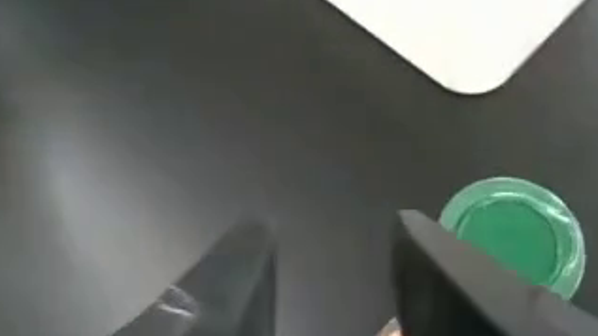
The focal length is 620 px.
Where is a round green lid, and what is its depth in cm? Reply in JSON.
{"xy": [506, 216], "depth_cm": 19.0}
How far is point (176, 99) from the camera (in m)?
0.356
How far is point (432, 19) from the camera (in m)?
0.281
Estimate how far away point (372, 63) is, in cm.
34.2
